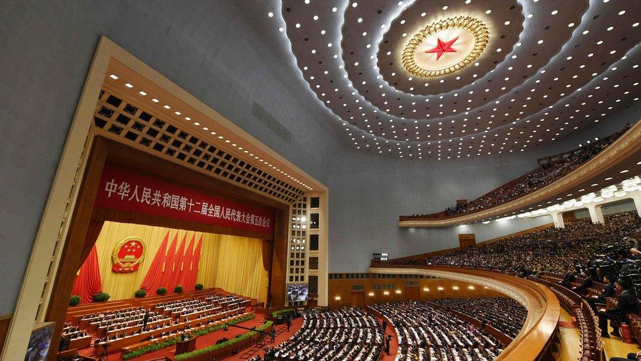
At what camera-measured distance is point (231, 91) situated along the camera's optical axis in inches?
434

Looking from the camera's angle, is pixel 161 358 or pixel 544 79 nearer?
pixel 161 358

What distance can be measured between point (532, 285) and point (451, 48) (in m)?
9.48

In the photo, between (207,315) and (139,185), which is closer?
(139,185)

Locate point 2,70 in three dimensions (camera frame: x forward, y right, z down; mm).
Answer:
(4680, -5377, -1853)

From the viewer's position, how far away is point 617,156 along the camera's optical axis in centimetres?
865

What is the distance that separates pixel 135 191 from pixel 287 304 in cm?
1144

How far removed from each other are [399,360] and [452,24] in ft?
39.2

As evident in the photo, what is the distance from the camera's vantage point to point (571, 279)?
7918 mm

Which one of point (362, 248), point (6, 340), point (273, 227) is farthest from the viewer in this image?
point (362, 248)

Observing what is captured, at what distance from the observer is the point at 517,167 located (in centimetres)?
2383

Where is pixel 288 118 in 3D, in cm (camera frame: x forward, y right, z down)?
(1493, -172, -333)

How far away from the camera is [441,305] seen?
18250mm

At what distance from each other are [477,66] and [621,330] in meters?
11.9

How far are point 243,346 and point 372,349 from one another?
543 cm

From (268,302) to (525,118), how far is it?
19899mm

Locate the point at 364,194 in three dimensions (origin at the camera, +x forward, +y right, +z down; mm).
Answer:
(23375, 3742, 1220)

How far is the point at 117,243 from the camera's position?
15.6 metres

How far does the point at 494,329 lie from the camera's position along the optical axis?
10680 mm

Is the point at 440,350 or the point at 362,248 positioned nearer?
the point at 440,350

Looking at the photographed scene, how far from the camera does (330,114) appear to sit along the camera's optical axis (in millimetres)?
17047

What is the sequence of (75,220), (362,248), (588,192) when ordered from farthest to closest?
(362,248), (588,192), (75,220)

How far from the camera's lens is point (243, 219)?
623 inches
